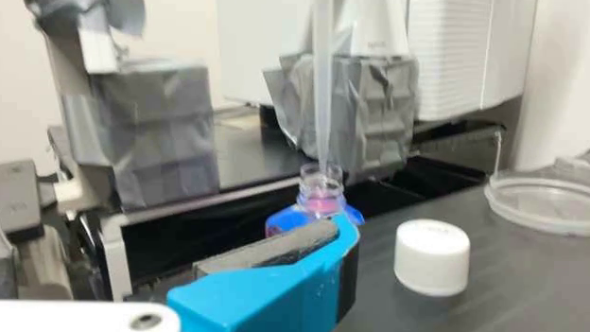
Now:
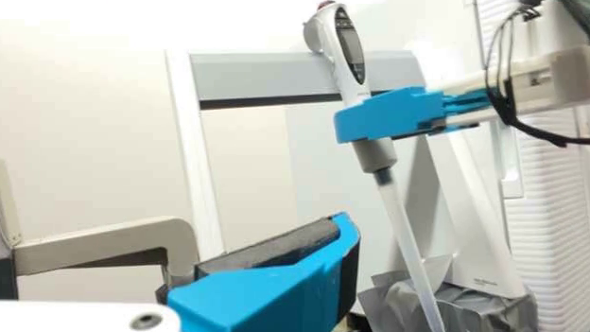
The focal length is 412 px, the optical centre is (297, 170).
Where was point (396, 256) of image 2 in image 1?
[307, 37]
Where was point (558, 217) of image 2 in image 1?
out of view
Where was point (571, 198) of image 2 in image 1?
out of view
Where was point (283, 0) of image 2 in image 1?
out of view
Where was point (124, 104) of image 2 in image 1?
out of view
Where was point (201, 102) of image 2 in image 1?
out of view
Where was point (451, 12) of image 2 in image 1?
out of view
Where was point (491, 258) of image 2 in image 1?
[385, 18]
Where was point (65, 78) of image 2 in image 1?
out of view
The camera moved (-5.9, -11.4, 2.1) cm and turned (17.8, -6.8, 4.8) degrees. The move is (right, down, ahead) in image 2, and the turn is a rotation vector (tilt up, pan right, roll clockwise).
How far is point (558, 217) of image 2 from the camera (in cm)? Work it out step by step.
Match in image 1: out of view, so can't triangulate
Estimated depth ≈ 43.6 cm
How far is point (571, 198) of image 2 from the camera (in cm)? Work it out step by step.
Match in image 1: out of view, so can't triangulate
Estimated depth ≈ 46.4 cm
